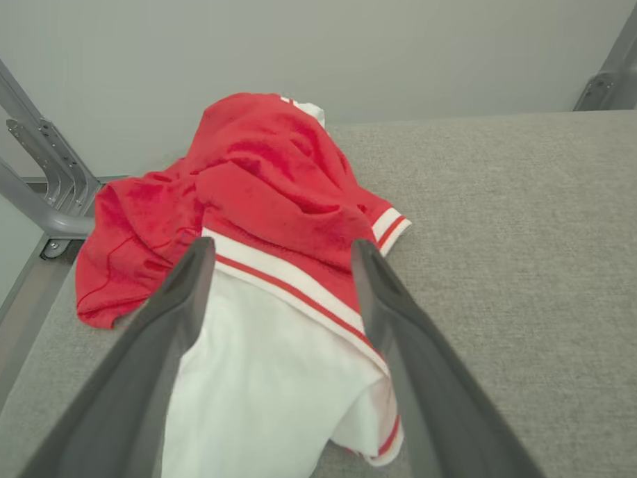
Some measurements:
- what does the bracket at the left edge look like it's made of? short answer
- grey metal
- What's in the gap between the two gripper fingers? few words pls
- white part of a striped garment
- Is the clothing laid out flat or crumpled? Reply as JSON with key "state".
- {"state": "crumpled"}
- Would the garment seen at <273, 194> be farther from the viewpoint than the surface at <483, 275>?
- No.
